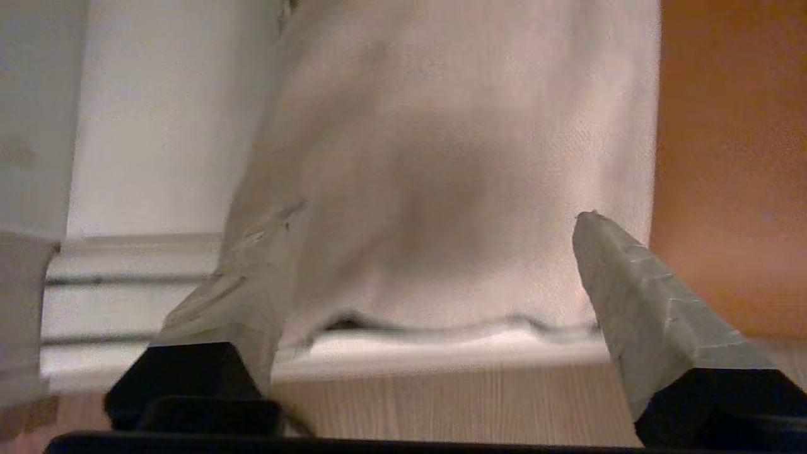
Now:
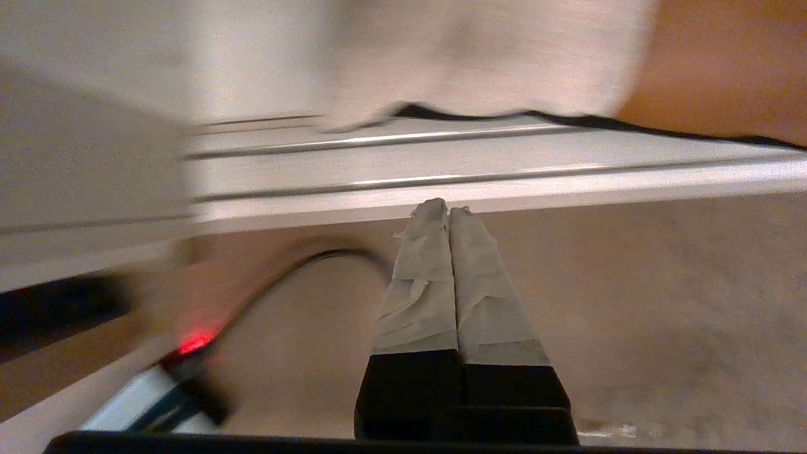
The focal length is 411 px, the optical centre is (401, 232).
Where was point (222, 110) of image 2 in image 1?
[99, 229]
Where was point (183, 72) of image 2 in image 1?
[47, 179]
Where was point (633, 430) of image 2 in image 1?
out of view
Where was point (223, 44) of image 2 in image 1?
[117, 149]
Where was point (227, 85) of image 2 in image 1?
[114, 197]
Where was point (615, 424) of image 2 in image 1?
out of view
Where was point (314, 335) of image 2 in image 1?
out of view
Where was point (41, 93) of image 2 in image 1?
out of view
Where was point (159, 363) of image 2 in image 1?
out of view
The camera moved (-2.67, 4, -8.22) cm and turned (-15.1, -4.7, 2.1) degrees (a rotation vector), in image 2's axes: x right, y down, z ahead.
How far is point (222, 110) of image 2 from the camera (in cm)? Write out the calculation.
Match in image 1: (99, 229)
Lens distortion: small
Corrected for the turn = (99, 229) rotated by (15.1, 4.7, -2.1) degrees = (138, 132)
Shift in x = 138 − 222 = -84 px
Pixels from centre = 138 − 401 = -263 px
Depth = (focal length × move right − pixels from centre × move ahead) / shift = (411 × (-2.67) − (-263) × (-8.22)) / (-84) = (-1097.37 − 2161.86) / (-84) = -3259.23 / (-84) = 38.8 cm
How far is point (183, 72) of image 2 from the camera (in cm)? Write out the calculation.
Match in image 1: (47, 179)
Lens distortion: small
Corrected for the turn = (47, 179) rotated by (15.1, 4.7, -2.1) degrees = (78, 83)
Shift in x = 78 − 183 = -105 px
Pixels from centre = 78 − 401 = -323 px
Depth = (focal length × move right − pixels from centre × move ahead) / shift = (411 × (-2.67) − (-323) × (-8.22)) / (-105) = (-1097.37 − 2655.06) / (-105) = -3752.43 / (-105) = 35.7 cm
